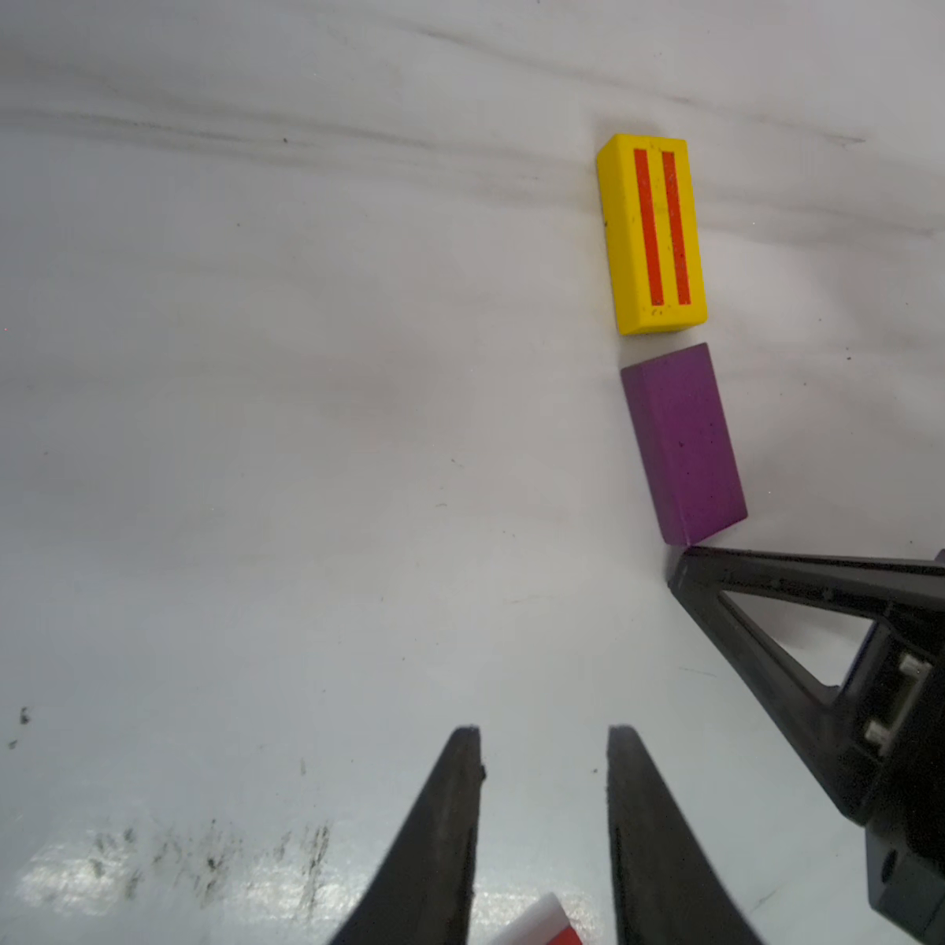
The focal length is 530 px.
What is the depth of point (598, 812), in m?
0.18
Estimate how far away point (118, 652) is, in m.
0.13
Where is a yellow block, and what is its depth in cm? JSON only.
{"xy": [639, 165], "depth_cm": 16.9}
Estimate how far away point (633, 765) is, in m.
0.08
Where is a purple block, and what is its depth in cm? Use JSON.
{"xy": [671, 385], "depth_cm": 17.3}
